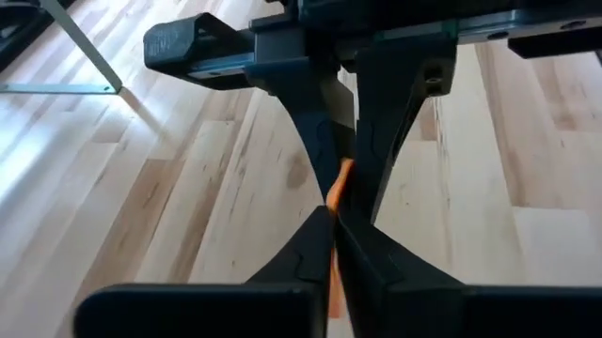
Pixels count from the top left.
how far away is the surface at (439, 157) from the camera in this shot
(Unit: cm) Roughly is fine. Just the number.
24
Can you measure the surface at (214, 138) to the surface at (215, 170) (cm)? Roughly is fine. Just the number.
4
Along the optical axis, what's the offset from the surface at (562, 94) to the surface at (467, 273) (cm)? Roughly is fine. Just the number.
-6
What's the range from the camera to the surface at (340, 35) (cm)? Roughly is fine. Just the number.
12
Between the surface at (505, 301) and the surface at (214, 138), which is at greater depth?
surface at (214, 138)
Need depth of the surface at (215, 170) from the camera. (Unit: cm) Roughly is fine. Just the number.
27
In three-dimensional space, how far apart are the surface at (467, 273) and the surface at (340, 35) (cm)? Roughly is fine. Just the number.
16
